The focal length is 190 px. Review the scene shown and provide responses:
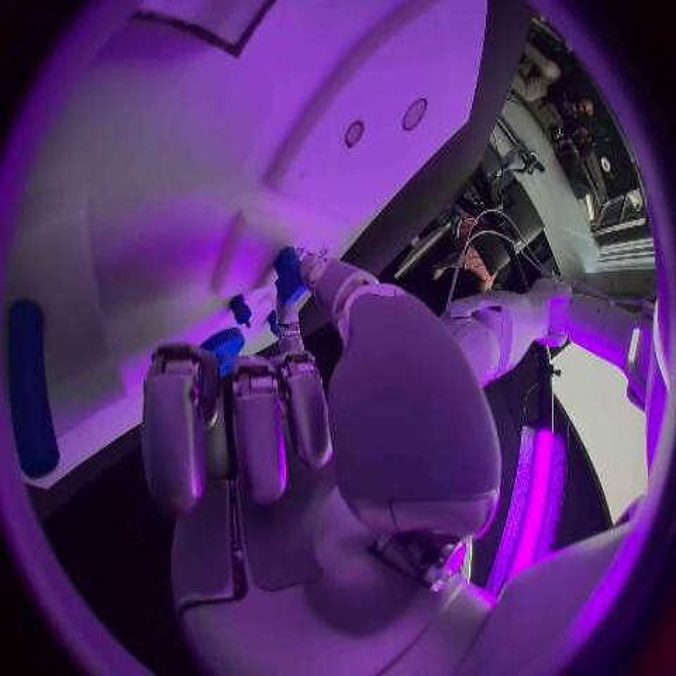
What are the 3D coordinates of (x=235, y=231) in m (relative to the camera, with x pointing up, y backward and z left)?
(0.043, -0.084, 0.050)

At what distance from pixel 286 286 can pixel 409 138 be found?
0.126 metres

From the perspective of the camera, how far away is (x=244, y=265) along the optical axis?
106mm

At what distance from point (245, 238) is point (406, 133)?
121mm

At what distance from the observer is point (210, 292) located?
0.108 meters

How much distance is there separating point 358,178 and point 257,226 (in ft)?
0.245

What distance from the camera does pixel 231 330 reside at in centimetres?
16.7

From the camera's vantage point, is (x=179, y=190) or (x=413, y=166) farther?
(x=413, y=166)

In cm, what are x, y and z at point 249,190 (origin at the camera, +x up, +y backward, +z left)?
(5.5, -7.4, 3.9)

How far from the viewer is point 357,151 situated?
8.9 centimetres

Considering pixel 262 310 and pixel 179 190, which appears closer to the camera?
pixel 179 190

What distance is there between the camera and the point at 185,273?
79 millimetres

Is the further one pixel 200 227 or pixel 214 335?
pixel 214 335

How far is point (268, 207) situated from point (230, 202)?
0.071ft

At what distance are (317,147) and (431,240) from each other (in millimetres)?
1529

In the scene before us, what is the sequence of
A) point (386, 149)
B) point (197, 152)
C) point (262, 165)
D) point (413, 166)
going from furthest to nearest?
point (413, 166)
point (386, 149)
point (262, 165)
point (197, 152)

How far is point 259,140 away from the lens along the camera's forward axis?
0.057 m

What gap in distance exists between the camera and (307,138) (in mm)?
64

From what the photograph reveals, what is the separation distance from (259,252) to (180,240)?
50 millimetres

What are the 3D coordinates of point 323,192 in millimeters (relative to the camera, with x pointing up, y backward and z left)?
(71, -103, 6)

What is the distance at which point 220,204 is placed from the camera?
0.223 ft

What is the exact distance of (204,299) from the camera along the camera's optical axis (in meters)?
0.108

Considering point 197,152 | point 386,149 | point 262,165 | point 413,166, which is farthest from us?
point 413,166
